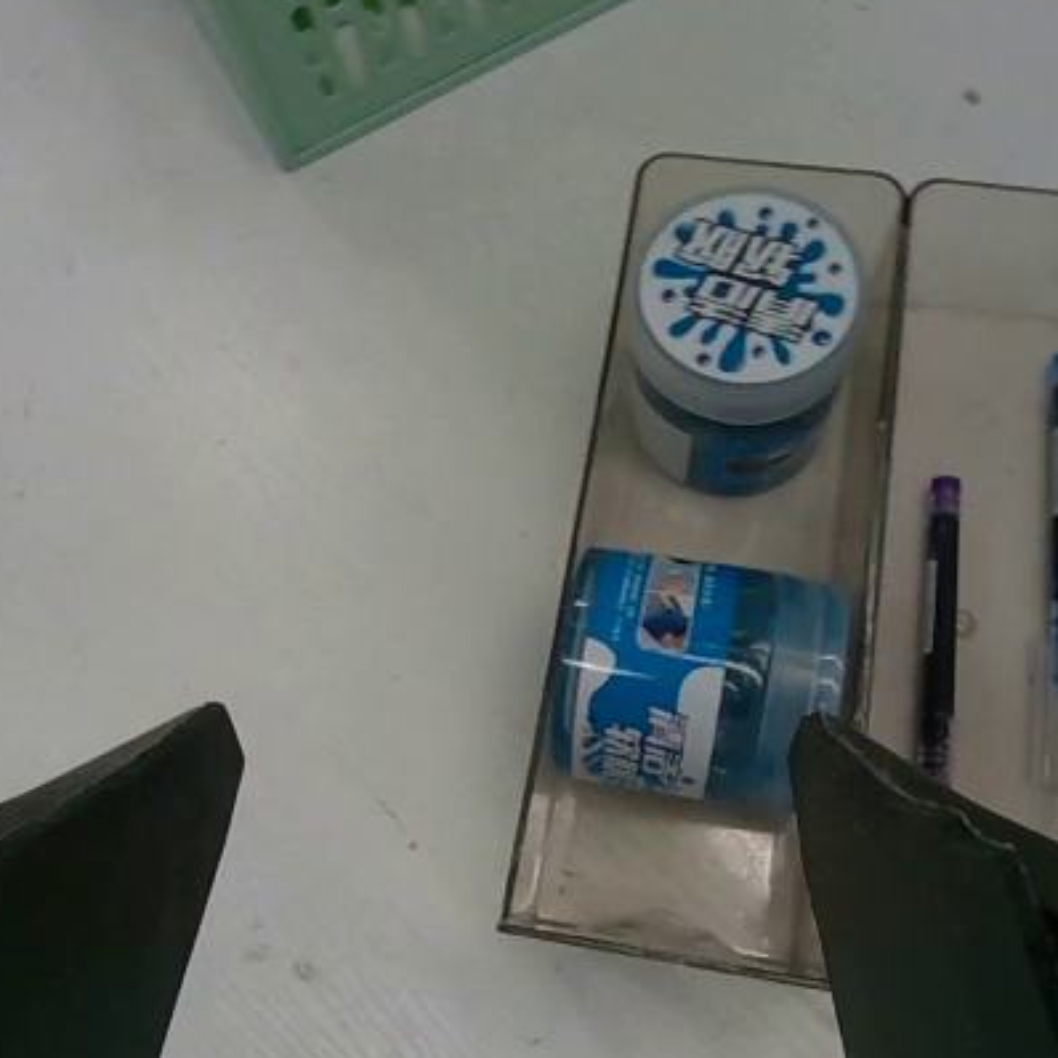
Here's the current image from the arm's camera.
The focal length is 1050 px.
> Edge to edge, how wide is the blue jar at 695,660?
roughly 7 cm
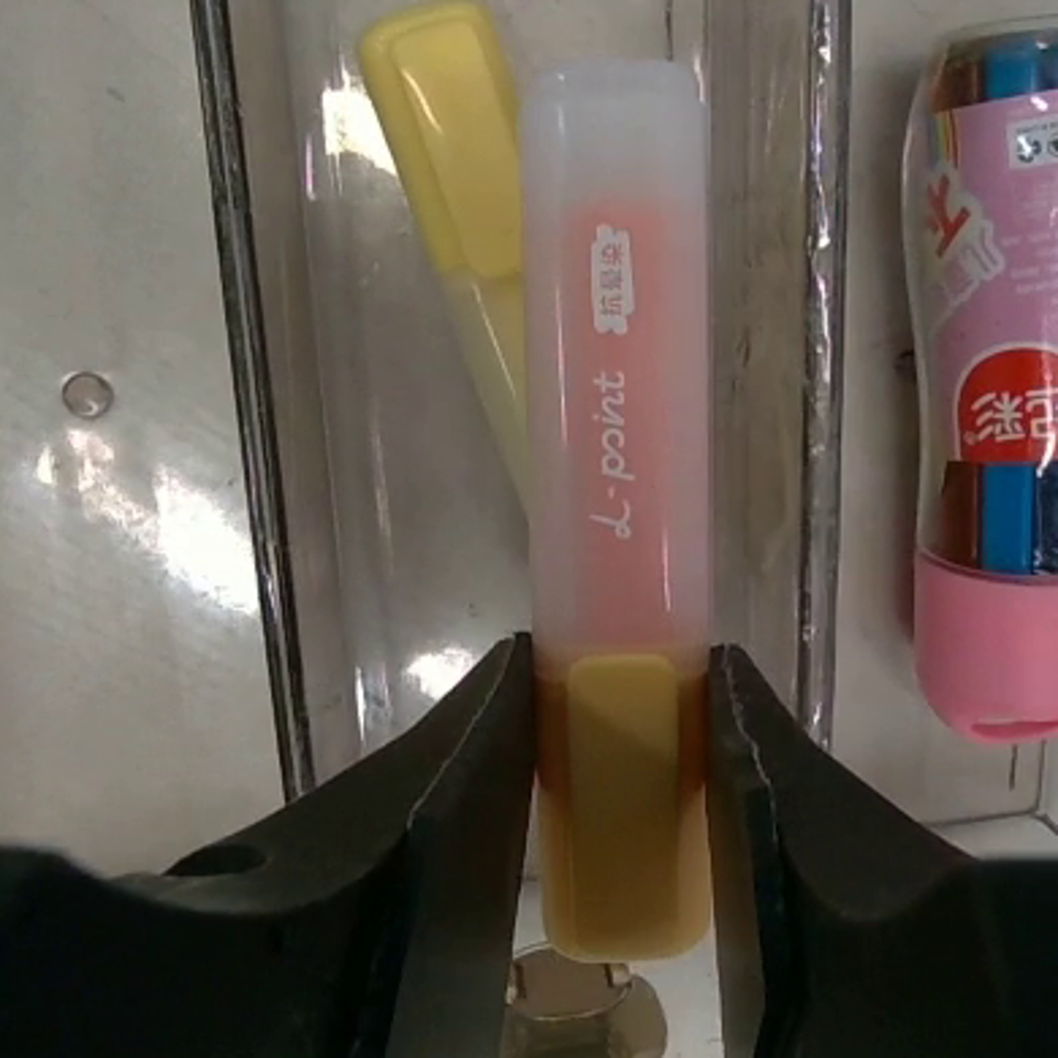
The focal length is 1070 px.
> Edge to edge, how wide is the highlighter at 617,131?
roughly 2 cm
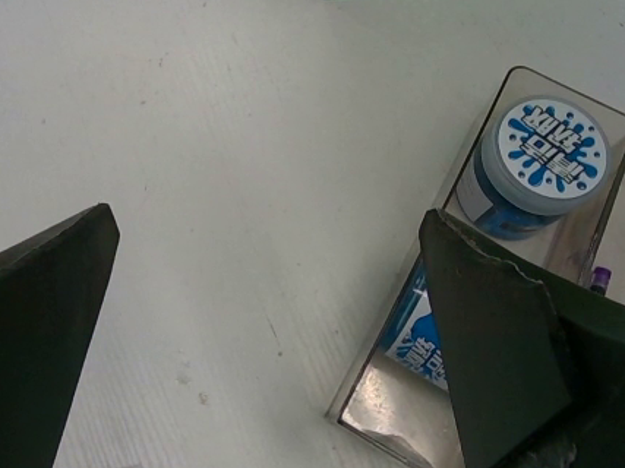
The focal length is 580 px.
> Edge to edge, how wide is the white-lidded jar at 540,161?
roughly 6 cm
